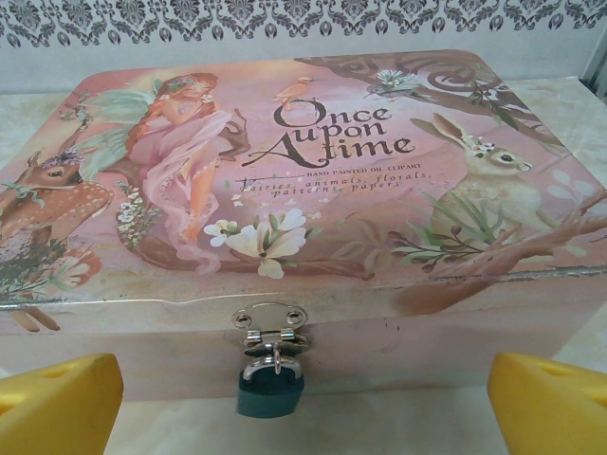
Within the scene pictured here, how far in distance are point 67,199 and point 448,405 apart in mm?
183

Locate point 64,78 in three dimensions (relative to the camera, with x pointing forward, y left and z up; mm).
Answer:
(448, 291, 186)

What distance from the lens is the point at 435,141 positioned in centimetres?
16.2

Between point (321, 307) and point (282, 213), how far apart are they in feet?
0.126

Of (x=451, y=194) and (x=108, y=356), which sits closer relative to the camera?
(x=108, y=356)

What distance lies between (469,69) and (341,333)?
0.559 feet

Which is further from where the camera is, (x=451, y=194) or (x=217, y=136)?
(x=217, y=136)

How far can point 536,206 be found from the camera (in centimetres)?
12.9

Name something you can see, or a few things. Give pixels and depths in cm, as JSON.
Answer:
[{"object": "padlock", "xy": [270, 393], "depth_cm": 13.6}]

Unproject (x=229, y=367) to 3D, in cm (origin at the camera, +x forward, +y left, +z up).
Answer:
(14.8, 3.0, -5.4)

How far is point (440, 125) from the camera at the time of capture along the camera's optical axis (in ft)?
0.559

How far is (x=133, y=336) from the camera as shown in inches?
4.95

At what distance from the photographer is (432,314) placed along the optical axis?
0.118 metres

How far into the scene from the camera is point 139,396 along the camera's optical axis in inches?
6.68

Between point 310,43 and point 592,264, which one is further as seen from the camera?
point 310,43

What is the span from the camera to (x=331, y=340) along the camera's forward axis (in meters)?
0.134

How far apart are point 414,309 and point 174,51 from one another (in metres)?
0.426

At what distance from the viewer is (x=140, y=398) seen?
17.2cm
